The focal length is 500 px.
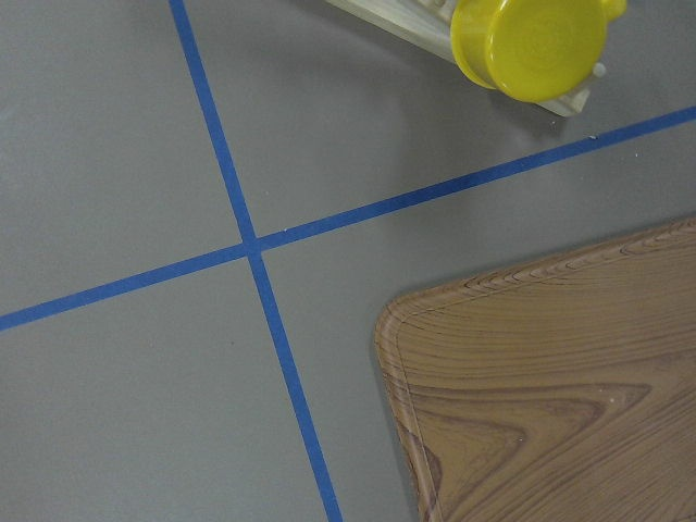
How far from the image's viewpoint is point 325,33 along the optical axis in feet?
1.21

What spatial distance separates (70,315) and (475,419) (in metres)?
0.30

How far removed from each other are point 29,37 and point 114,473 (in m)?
0.32

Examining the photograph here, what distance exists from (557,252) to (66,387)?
368 millimetres

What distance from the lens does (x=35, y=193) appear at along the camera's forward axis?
0.36 m

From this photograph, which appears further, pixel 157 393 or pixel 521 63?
pixel 157 393

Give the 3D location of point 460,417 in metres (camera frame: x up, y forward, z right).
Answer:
(-0.108, 0.356, 0.079)

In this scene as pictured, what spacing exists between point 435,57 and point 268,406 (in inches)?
11.14

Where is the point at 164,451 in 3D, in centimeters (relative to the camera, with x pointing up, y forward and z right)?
(-13.5, 36.1, -13.1)

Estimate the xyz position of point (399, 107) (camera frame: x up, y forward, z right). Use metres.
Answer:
(0.115, 0.371, 0.038)

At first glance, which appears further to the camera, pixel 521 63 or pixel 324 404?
pixel 324 404

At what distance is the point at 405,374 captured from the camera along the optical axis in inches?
13.97

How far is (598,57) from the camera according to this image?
279 millimetres

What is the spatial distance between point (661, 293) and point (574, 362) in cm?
8.1

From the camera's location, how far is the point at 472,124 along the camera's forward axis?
0.37 m

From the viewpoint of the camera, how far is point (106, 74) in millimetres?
362

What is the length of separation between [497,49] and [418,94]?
10.0 centimetres

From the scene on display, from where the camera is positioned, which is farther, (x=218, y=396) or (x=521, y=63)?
(x=218, y=396)

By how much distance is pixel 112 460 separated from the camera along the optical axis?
1.178 feet

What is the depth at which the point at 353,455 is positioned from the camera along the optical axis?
0.37 m

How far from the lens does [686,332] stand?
1.188ft
